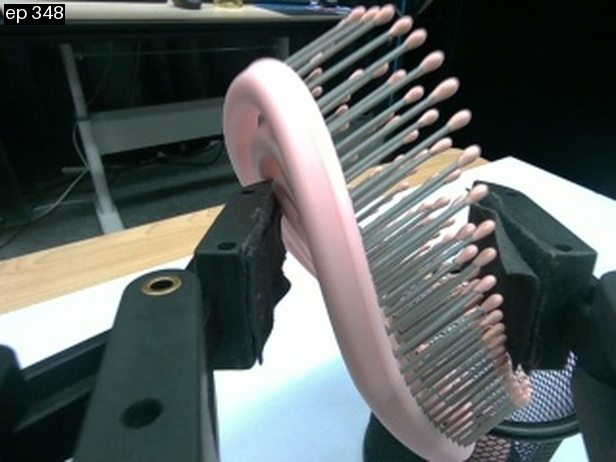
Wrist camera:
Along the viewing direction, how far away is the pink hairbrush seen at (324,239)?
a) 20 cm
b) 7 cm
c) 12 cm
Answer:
b
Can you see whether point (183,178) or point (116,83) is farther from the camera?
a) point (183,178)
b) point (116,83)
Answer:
a
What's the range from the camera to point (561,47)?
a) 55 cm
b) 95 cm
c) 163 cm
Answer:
b
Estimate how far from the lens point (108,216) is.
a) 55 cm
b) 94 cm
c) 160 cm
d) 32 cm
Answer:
c
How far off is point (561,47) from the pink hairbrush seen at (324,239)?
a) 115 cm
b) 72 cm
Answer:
a
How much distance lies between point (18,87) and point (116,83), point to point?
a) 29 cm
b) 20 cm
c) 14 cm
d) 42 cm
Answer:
a
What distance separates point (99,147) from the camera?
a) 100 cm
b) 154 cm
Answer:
b
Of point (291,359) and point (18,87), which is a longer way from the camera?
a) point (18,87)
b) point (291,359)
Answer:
a
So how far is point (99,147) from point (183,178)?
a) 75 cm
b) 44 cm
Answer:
b
